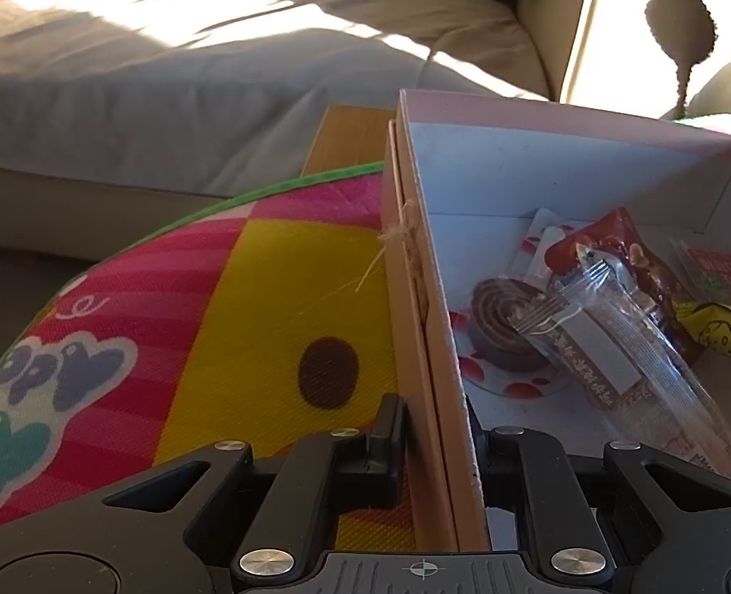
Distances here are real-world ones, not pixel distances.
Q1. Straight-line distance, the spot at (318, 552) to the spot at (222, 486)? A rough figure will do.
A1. 2cm

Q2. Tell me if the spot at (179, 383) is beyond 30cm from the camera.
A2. no

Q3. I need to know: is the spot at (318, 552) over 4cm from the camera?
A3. yes

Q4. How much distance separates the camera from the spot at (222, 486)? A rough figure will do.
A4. 8cm

